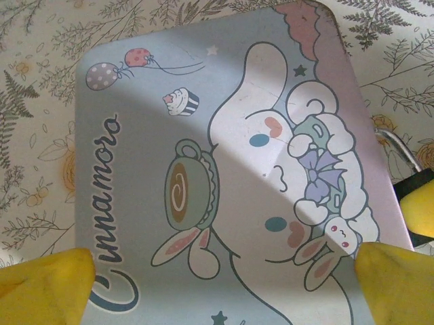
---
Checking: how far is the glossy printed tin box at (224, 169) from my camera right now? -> 0.118 metres
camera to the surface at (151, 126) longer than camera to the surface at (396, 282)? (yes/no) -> Yes
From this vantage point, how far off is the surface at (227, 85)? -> 0.130 metres
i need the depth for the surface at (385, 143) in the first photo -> 0.176 metres
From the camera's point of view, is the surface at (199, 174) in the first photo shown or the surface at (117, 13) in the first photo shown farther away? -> The surface at (117, 13) in the first photo shown
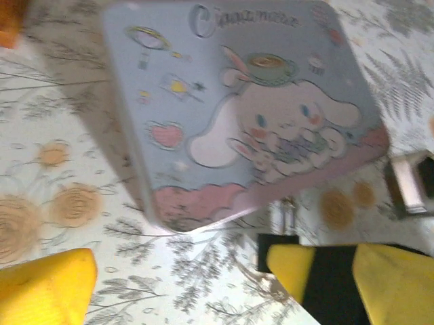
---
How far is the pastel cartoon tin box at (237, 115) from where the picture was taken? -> 0.150 metres
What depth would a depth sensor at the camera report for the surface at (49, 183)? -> 0.174 metres
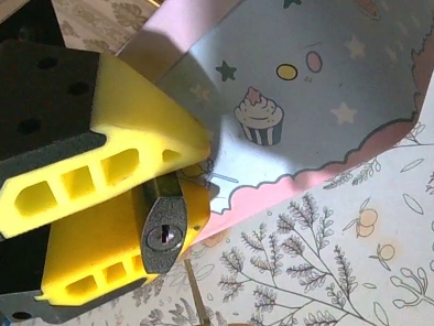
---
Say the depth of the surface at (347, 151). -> 0.129 metres
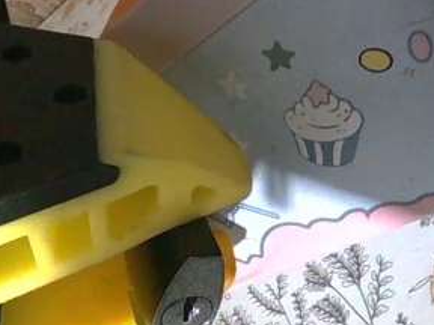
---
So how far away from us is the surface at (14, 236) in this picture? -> 0.091 metres
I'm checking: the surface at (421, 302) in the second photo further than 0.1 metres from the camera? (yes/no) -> No
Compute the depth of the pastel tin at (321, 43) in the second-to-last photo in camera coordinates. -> 0.120 metres
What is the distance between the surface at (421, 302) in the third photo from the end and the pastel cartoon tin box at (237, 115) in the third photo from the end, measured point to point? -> 0.113 metres
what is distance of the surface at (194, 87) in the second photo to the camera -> 0.145 metres
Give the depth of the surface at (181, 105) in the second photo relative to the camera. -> 0.140 metres
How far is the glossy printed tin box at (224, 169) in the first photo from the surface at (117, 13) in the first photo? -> 0.206 metres
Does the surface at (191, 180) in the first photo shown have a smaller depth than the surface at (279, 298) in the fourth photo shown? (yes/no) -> Yes
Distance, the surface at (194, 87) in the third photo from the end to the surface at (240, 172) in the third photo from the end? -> 0.053 metres
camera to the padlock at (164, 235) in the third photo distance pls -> 0.125 metres
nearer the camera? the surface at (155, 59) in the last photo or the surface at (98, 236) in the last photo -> The surface at (98, 236) in the last photo
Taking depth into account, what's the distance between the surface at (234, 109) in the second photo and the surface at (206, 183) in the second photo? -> 0.047 metres
